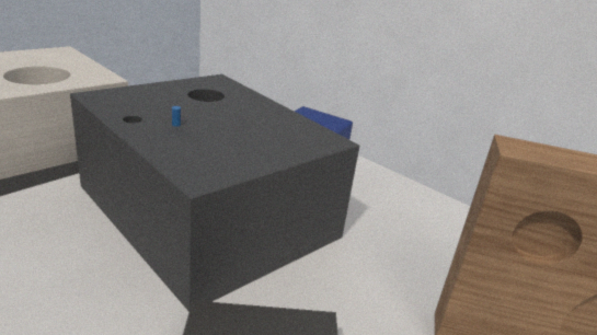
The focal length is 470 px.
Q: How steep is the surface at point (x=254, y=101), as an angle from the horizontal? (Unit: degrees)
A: 0°.
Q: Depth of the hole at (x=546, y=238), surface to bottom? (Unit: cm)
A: 0.6 centimeters.
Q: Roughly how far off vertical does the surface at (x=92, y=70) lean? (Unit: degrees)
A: 90°.
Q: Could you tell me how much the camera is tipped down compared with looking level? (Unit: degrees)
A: 28°.
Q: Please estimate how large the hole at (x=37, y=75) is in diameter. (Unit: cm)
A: 4.3 centimeters.
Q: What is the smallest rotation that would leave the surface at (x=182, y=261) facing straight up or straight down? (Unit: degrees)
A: 90°.
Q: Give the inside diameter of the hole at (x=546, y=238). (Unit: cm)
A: 2.7 centimeters.
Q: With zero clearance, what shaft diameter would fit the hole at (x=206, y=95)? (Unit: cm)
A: 2.4 centimeters.
